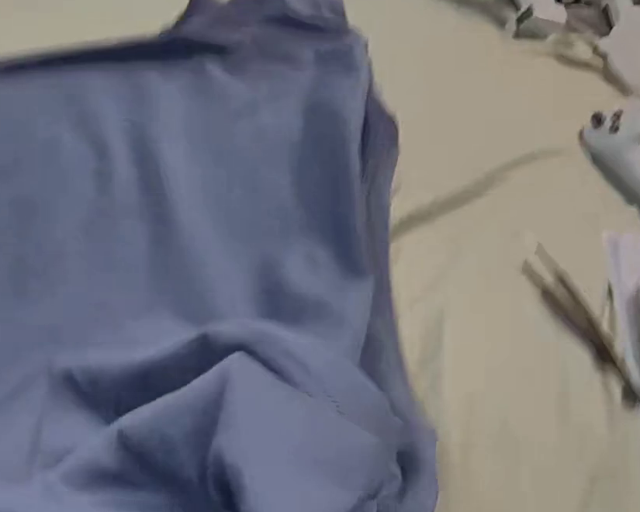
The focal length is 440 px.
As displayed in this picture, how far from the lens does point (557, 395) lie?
201 millimetres

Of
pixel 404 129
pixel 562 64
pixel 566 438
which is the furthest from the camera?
pixel 562 64

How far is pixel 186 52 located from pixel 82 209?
19.7cm

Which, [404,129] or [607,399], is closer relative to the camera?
[607,399]

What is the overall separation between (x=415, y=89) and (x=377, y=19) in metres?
0.176

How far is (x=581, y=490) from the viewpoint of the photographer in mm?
169

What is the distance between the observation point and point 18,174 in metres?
0.276

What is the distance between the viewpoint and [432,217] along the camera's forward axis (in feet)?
0.890

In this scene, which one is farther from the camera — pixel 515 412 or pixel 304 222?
pixel 304 222

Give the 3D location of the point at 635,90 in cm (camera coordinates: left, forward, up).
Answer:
(-40.1, 45.9, 23.5)

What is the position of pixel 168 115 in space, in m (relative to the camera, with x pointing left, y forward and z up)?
(0.115, 0.322, 0.112)

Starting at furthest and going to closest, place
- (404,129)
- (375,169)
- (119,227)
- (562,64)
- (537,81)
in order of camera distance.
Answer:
(562,64) > (537,81) > (404,129) > (375,169) > (119,227)

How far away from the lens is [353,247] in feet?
0.783

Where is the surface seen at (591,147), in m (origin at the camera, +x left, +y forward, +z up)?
(-0.247, 0.355, 0.111)

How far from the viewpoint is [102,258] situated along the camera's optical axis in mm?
234

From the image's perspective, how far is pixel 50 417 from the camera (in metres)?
0.165

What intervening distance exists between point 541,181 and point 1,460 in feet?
1.251

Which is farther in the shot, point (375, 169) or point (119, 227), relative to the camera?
point (375, 169)

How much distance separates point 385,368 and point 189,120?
0.236 meters

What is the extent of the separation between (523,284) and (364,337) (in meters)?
0.111

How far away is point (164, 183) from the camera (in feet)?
0.894

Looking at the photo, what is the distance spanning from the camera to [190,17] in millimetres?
378

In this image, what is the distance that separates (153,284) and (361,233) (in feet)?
0.379
